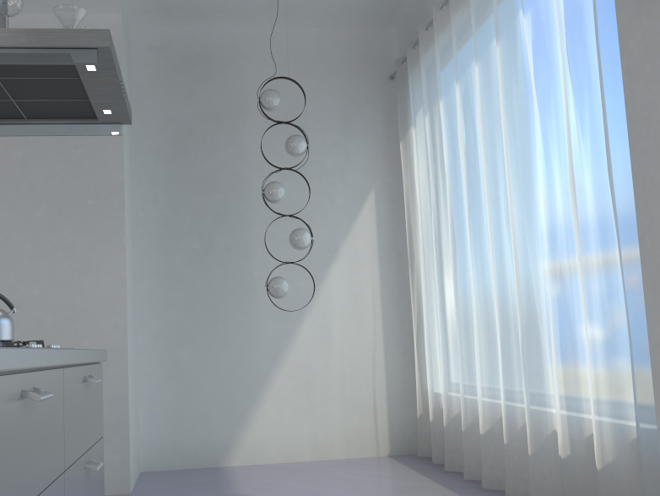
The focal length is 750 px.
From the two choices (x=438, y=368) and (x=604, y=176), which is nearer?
(x=604, y=176)

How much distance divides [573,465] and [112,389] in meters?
2.84

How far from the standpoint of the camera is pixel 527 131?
12.7 ft

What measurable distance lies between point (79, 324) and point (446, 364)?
2438mm

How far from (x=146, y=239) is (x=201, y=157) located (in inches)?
30.9

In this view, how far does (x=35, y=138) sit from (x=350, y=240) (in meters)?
2.52

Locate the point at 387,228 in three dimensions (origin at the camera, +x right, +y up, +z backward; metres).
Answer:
(0.47, 0.16, -6.13)

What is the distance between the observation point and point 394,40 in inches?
251

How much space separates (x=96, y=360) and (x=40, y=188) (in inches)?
80.6

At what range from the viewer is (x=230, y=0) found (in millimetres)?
5660

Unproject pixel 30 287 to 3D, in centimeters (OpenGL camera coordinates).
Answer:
(-194, -26, -475)

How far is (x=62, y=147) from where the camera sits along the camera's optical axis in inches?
193

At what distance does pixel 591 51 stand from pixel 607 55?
0.75ft

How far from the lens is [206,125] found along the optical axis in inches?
235

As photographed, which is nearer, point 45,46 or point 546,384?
point 45,46

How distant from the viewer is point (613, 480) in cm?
310

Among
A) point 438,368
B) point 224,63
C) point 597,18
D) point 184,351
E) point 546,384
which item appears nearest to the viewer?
point 597,18

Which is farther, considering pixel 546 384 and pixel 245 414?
pixel 245 414

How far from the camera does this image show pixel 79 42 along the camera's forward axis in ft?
9.09

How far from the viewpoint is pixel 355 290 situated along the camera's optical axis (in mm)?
6010

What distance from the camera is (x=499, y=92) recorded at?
13.9 ft

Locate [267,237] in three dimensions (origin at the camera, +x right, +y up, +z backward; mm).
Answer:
(-495, 81, -5944)

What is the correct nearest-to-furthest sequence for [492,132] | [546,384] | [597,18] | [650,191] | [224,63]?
[650,191], [597,18], [546,384], [492,132], [224,63]
